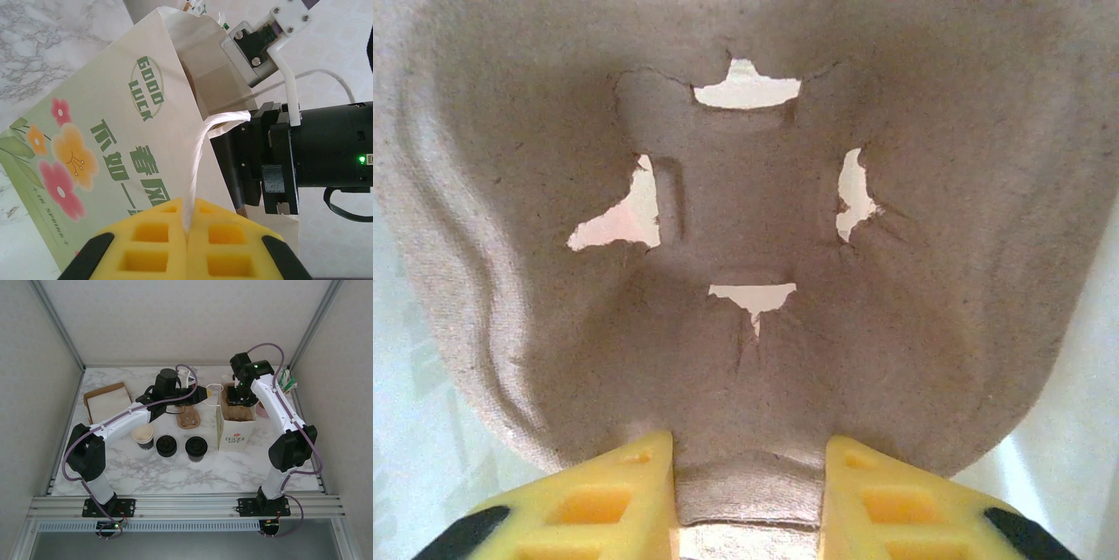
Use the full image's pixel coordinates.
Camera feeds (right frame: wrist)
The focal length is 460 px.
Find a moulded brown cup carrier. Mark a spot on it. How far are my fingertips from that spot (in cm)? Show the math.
Where the fingertips would meet: pixel (748, 461), depth ≈ 9.3 cm
Moulded brown cup carrier: pixel (746, 222), depth ≈ 11.1 cm
Ahead = object depth - fingertip depth = 11.1 - 9.3 = 1.8 cm
Right of the fingertips ≈ 0.0 cm
Down from the fingertips ≈ -5.1 cm
Distance = √(ahead² + right² + down²) = √(1.8² + 0.0² + (-5.1)²) = 5.4 cm
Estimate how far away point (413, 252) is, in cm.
7.1
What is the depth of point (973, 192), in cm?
7.9
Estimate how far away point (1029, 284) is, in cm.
7.8
